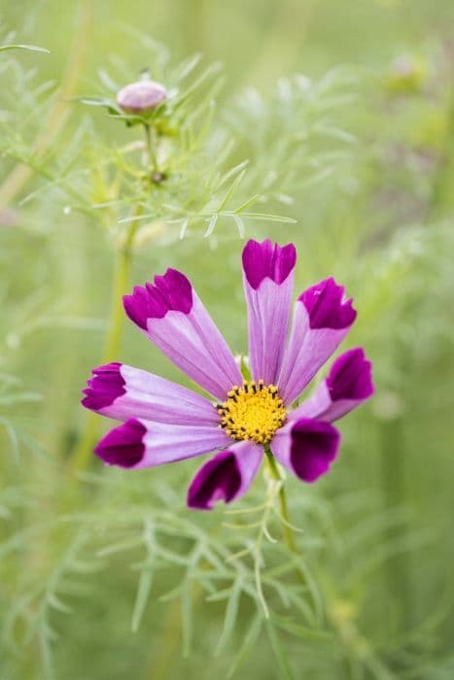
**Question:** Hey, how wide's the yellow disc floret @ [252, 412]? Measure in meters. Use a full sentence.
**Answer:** The yellow disc floret @ [252, 412] is roughly 0.015 meters across.

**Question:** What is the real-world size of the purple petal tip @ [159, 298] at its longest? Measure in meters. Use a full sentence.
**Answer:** The actual length of the purple petal tip @ [159, 298] is close to 0.016 meters.

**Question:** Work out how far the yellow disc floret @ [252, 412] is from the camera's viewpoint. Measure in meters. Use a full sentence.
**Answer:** The z-distance from the camera to the yellow disc floret @ [252, 412] is 0.323 meters.

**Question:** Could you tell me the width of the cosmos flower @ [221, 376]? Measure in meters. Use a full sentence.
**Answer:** Edge to edge, the cosmos flower @ [221, 376] spans 0.066 meters.

